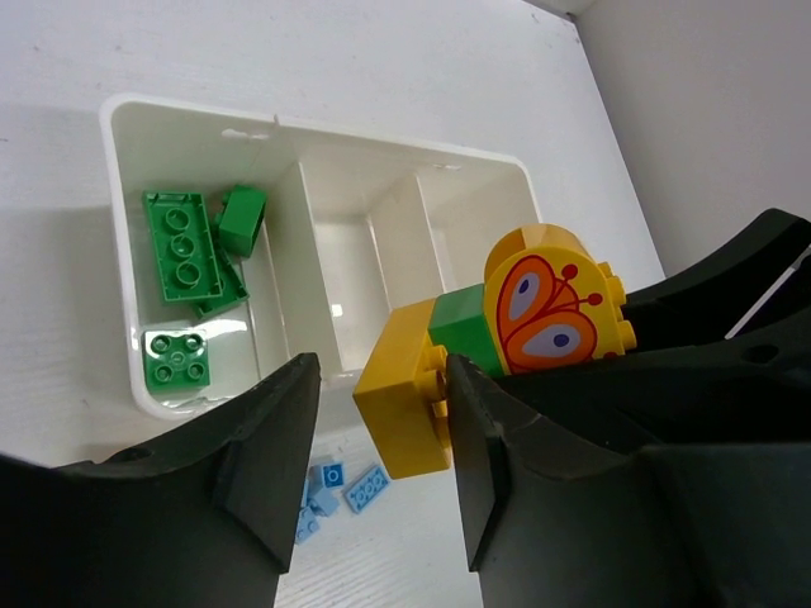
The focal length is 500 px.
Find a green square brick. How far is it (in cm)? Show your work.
Location: (243, 203)
Endpoints: (234, 253), (247, 186)
Size in pixels = √((247 − 234)² + (253 − 186)²) = 68 px
Real size ≈ 4.1 cm
Depth = focal length × real size ÷ size in pixels = 500 × 4.1 ÷ 68 = 30.1 cm
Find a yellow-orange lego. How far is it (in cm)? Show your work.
Location: (398, 393)
Endpoints: (355, 391), (443, 388)
Size in pixels = √((443 − 355)² + (391 − 388)²) = 88 px
Real size ≈ 2.5 cm
Depth = focal length × real size ÷ size in pixels = 500 × 2.5 ÷ 88 = 14.2 cm
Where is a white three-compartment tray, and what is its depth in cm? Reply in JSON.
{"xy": [382, 224], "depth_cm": 36.8}
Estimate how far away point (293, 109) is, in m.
0.375
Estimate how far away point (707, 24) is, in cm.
63.1
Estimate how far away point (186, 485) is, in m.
0.061
